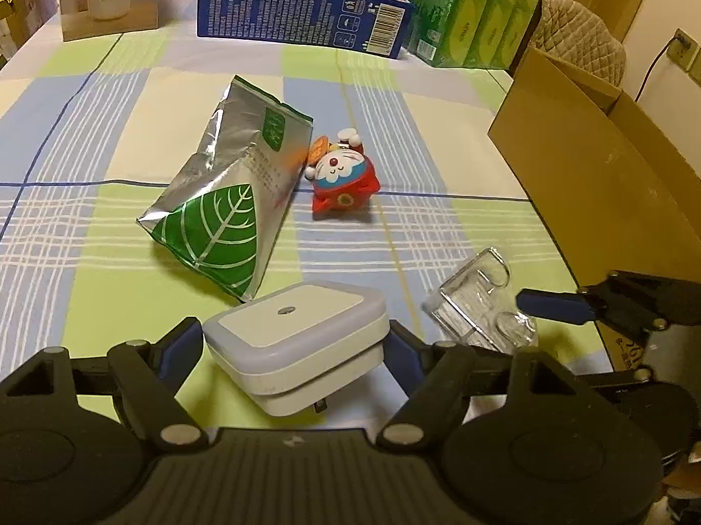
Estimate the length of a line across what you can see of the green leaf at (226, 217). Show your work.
Actual size ~ 6.2 cm
Edges: (194, 268), (248, 185)
Size in pixels = sqrt((248 - 194)**2 + (268 - 185)**2) = 99 px
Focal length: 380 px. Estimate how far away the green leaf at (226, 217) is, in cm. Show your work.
Depth = focal length * actual size / size in pixels = 380 * 6.2 / 99 = 23.8 cm
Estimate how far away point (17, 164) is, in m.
0.259
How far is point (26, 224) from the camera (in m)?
0.228
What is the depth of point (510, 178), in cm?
36.8
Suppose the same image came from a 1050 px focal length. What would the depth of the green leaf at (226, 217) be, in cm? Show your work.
Depth = focal length * actual size / size in pixels = 1050 * 6.2 / 99 = 65.8 cm
